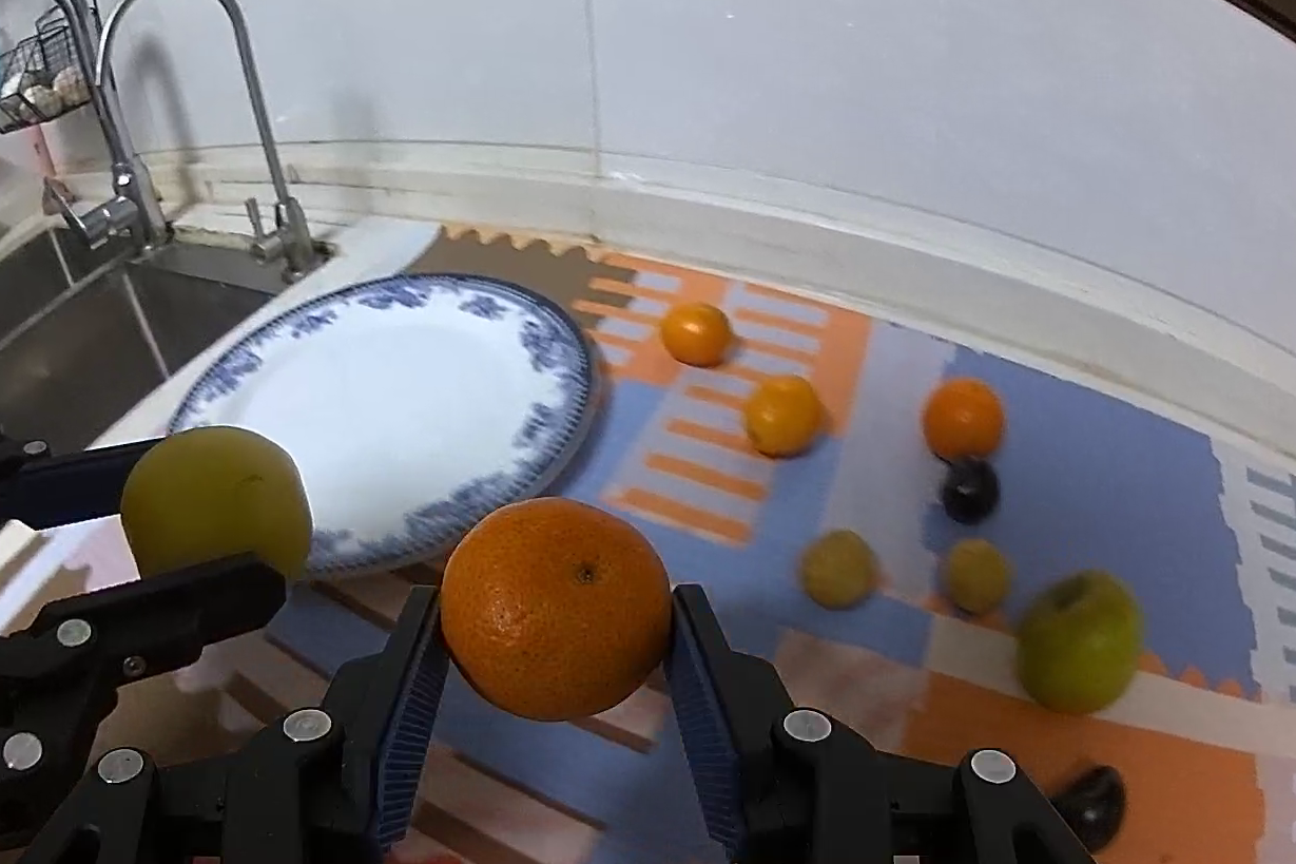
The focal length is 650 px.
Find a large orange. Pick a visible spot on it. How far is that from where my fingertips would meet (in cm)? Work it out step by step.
Where the fingertips would meet: pixel (561, 605), depth ≈ 12.9 cm
Large orange: pixel (694, 332), depth ≈ 30.5 cm
Forward = object depth − fingertip depth = 30.5 − 12.9 = 17.6 cm
Right of the fingertips ≈ 6.5 cm
Down from the fingertips ≈ -8.2 cm
Distance = √(forward² + right² + down²) = √(17.6² + 6.5² + (-8.2)²) = 20.5 cm
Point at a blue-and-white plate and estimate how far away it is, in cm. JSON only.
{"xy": [425, 403], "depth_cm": 30.5}
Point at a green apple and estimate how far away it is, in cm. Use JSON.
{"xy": [1081, 632], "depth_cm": 14.4}
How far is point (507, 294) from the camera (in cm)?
35.7
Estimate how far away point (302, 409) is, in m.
0.309
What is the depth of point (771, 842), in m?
0.061
